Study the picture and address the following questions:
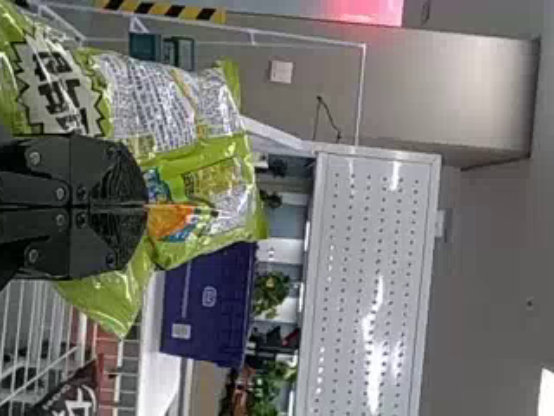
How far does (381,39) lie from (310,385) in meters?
2.164

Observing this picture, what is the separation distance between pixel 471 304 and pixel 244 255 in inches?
82.00

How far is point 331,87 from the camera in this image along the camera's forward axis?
221.1 cm

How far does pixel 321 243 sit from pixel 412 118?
6.201 feet

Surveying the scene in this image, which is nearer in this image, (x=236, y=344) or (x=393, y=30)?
(x=236, y=344)

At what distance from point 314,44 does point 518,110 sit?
127.3cm

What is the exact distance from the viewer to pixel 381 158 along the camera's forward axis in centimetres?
57.8

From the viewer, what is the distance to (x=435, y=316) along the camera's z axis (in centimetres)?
322.8

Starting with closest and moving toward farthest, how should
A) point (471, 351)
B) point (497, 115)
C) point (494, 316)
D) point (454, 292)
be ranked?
1. point (497, 115)
2. point (494, 316)
3. point (471, 351)
4. point (454, 292)

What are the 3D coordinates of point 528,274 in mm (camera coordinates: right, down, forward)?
(1445, 383, 2147)

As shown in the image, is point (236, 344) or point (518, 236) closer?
point (236, 344)

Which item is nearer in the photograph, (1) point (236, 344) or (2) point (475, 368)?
(1) point (236, 344)

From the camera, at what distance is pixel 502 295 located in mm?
2360

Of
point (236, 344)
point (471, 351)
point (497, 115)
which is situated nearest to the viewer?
point (236, 344)

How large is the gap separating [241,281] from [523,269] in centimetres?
176.6

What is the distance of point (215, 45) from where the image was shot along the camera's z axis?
2.226 m

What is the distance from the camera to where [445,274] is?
3139mm

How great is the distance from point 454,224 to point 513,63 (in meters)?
1.303

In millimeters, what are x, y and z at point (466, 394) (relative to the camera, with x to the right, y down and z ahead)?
(1348, 1325, 2661)

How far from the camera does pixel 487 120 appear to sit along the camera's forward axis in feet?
7.265

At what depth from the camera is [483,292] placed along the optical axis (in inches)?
101.23

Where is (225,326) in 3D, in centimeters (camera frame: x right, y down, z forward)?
(-19.3, 44.7, 141.2)

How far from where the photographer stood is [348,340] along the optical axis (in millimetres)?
585
